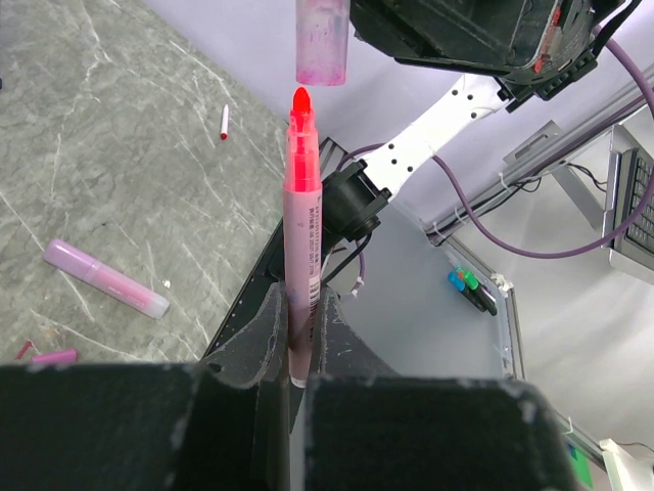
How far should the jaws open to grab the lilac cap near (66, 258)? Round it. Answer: 1 inch
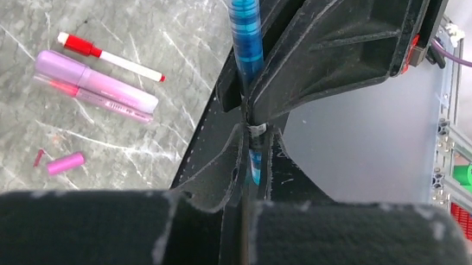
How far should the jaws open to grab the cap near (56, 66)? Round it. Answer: 1 inch
